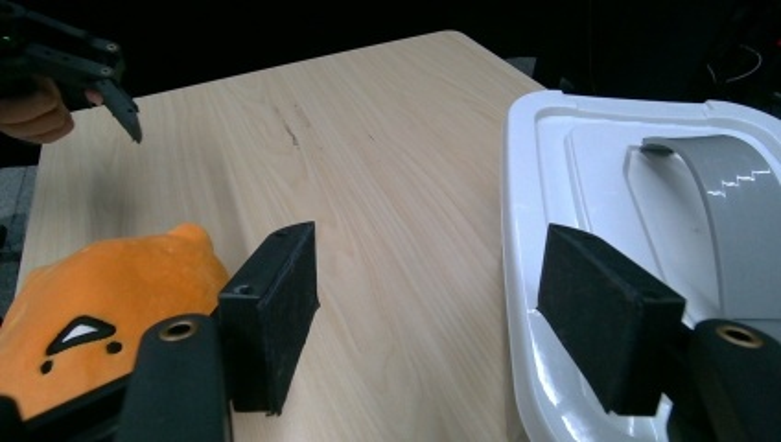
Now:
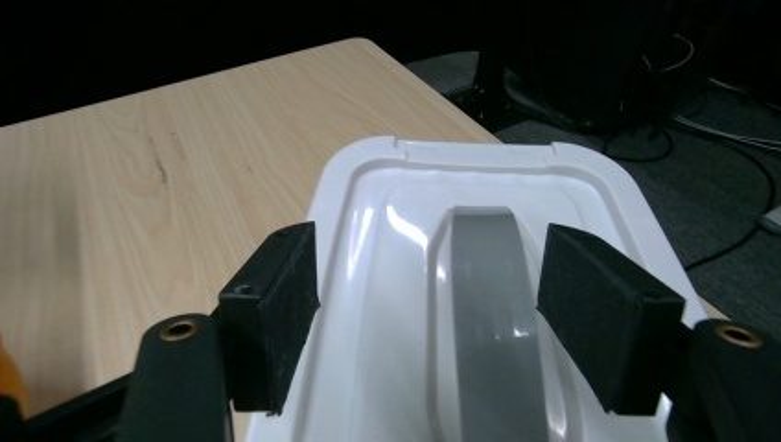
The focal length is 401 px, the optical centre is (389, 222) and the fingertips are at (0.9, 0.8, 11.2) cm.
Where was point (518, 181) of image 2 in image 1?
[681, 130]
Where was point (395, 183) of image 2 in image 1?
[568, 128]
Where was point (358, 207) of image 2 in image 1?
[544, 143]
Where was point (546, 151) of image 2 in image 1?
[701, 108]
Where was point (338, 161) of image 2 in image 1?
[519, 106]
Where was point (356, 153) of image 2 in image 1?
[533, 101]
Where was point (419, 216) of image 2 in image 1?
[600, 153]
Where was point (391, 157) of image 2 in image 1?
[564, 106]
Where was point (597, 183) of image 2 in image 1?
[759, 134]
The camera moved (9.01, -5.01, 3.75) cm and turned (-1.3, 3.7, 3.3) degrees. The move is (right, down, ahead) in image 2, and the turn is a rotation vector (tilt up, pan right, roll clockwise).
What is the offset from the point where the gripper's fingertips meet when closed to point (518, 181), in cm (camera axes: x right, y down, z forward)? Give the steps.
Match in image 1: (681, 130)
Lens distortion: small
Without the rotation = (681, 130) rotated by (1.3, -3.7, -3.3) degrees = (639, 109)
Parallax in x = 639 − 518 = 121 px
Pixels from centre = 639 − 389 = 250 px
Depth = (focal length × move right − pixels from centre × move ahead) ÷ parallax = (401 × 9.01 − 250 × 3.75) ÷ 121 = (3613.01 − 937.5) ÷ 121 = 2675.51 ÷ 121 = 22.1 cm
Right of the camera = (x − centre x) × depth ÷ focal length = (518 − 389) × 22.1 ÷ 401 = 7.1 cm
Down from the camera = (y − centre y) × depth ÷ focal length = (181 − 222) × 22.1 ÷ 401 = -2.3 cm
From the fingertips = (right, down, depth) − fingertips = (7.1, -2.3, 22.1) − (0.9, 0.8, 11.2) = (6.2, -3.1, 10.9) cm
Between the fingers? no
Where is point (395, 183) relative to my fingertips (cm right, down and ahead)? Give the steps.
Match in image 1: (568, 128)
Lens distortion: small
Without the rotation = (568, 128) rotated by (1.3, -3.7, -3.3) degrees = (533, 112)
Parallax in x = 533 − 395 = 138 px
Pixels from centre = 533 − 389 = 144 px
Depth = (focal length × move right − pixels from centre × move ahead) ÷ parallax = (401 × 9.01 − 144 × 3.75) ÷ 138 = (3613.01 − 540) ÷ 138 = 3073.01 ÷ 138 = 22.3 cm
Right of the camera = (x − centre x) × depth ÷ focal length = (395 − 389) × 22.3 ÷ 401 = 0.3 cm
Down from the camera = (y − centre y) × depth ÷ focal length = (183 − 222) × 22.3 ÷ 401 = -2.2 cm
From the fingertips = (right, down, depth) − fingertips = (0.3, -2.2, 22.3) − (0.9, 0.8, 11.2) = (-0.6, -3.0, 11.1) cm
Between the fingers? no
